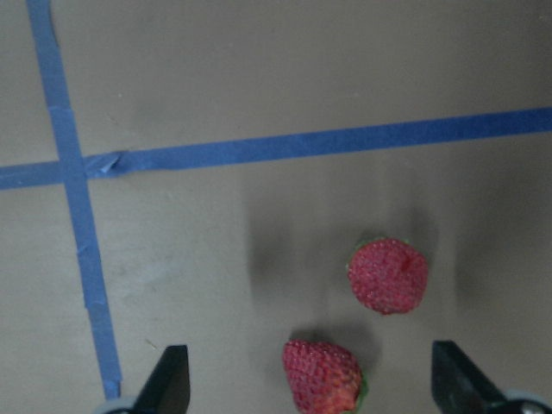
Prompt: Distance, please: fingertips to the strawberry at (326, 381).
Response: The strawberry at (326, 381) is located 0.6 inches from the end effector's fingertips.

